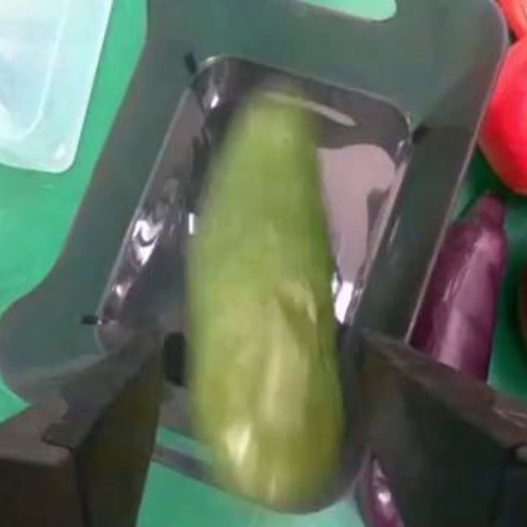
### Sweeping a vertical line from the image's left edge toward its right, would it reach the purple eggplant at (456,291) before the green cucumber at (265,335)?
no

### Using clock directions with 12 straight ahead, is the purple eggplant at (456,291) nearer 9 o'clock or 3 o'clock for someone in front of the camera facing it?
9 o'clock

